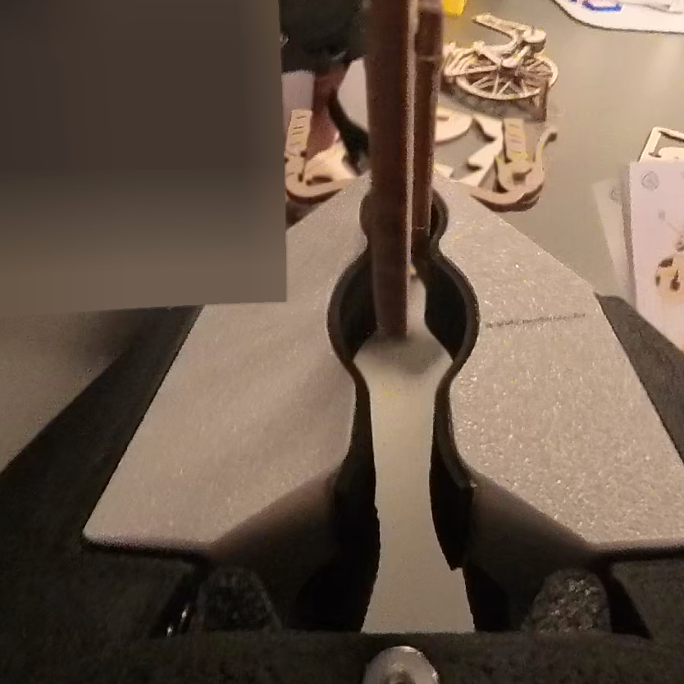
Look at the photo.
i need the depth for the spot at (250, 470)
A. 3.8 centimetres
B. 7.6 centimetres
B
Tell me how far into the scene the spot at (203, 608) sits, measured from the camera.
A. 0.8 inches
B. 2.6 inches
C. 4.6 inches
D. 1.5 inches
B
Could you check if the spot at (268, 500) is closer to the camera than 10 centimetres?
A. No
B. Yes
B
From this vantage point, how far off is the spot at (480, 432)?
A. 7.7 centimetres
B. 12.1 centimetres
A
